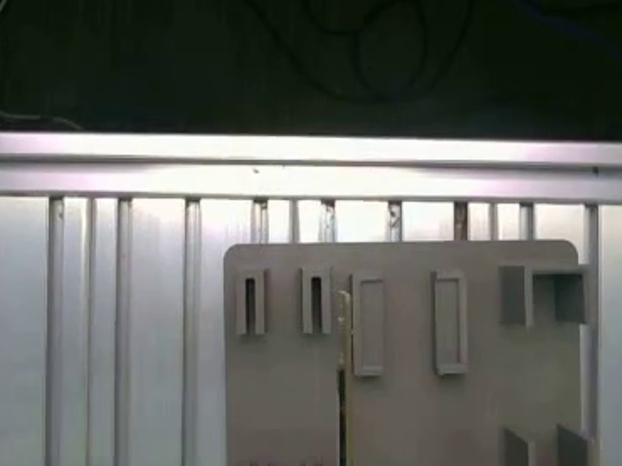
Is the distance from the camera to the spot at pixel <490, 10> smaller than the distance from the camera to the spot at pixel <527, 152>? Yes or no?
no

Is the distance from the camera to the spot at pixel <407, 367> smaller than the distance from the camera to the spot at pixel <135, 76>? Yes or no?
yes

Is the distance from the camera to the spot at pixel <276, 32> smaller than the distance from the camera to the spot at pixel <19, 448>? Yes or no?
no

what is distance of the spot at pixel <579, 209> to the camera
40.1 cm

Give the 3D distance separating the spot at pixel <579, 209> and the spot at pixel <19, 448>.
36.0 cm

